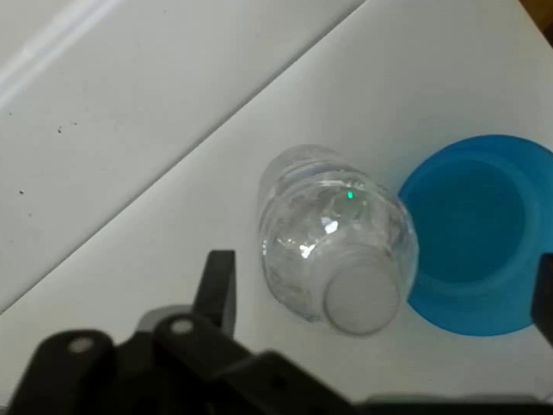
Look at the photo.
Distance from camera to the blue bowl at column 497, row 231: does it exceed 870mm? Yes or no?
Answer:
no
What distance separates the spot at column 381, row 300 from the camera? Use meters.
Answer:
0.182
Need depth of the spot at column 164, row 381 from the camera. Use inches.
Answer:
4.4
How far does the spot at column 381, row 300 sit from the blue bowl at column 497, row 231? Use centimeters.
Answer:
22.8
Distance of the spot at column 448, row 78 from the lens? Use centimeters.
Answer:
35.9
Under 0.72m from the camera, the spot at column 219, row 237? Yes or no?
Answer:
yes
